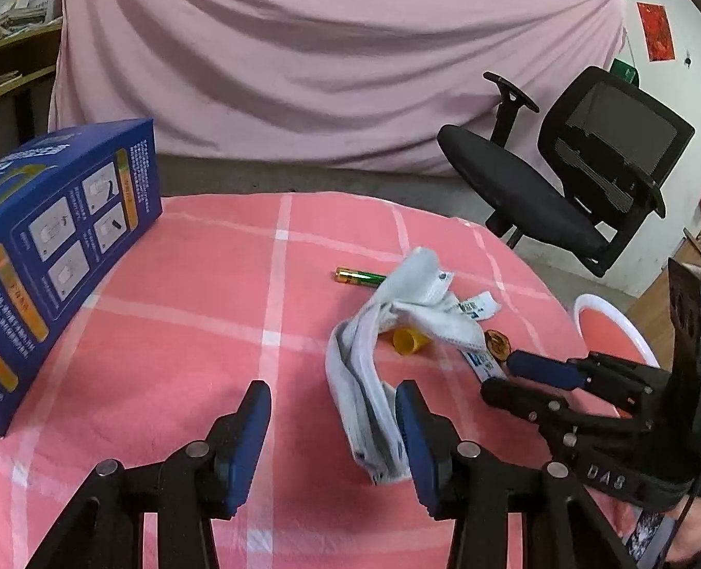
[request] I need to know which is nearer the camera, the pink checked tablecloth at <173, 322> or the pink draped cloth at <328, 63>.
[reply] The pink checked tablecloth, it seems.
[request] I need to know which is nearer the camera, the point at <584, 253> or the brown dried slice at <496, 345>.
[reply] The brown dried slice at <496, 345>, it seems.
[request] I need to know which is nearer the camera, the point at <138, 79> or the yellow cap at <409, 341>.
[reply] The yellow cap at <409, 341>, it seems.
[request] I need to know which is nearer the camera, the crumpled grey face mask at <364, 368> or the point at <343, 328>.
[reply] The crumpled grey face mask at <364, 368>, it seems.
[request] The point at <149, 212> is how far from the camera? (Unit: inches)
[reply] I'd say 7.1 inches.
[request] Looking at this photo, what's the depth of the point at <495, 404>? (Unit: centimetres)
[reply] Its depth is about 16.3 centimetres.
